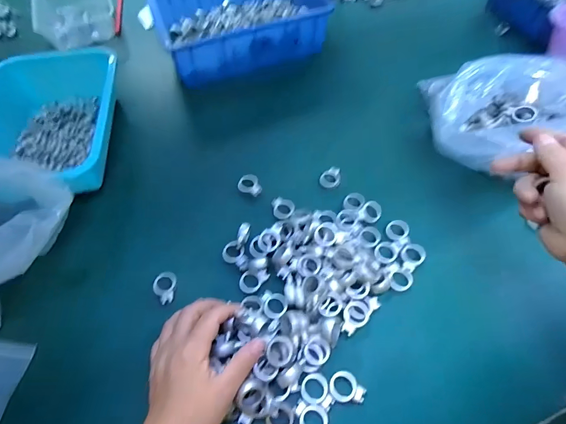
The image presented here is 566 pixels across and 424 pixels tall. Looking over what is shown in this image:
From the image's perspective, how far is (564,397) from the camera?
33.2 centimetres

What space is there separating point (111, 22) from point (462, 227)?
75.2 cm

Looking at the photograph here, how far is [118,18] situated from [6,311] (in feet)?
2.02

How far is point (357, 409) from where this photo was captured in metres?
0.33

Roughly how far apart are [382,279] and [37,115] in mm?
590

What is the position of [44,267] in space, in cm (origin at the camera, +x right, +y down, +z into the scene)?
(-28.5, 6.7, 39.7)

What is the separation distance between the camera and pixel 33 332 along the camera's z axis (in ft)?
1.25

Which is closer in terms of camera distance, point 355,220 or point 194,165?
point 355,220

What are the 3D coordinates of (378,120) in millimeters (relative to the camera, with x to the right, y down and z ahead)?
(163, -157, 574)

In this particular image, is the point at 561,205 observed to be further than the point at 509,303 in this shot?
No

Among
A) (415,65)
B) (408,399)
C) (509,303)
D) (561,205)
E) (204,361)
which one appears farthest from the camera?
(415,65)

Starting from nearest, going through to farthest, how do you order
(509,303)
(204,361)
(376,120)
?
(204,361)
(509,303)
(376,120)

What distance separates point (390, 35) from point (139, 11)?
0.55 meters

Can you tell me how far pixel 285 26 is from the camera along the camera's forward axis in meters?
0.56

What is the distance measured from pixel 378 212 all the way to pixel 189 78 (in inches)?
15.33

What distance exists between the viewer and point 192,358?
30.3cm

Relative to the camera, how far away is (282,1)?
0.65 m

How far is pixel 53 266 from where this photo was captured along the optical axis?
39.9 cm

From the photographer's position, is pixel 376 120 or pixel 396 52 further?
pixel 396 52

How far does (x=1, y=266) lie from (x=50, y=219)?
0.254 ft

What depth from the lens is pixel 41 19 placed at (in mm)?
643

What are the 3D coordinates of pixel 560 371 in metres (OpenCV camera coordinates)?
(0.275, 0.158, 0.342)

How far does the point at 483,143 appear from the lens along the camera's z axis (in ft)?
1.23
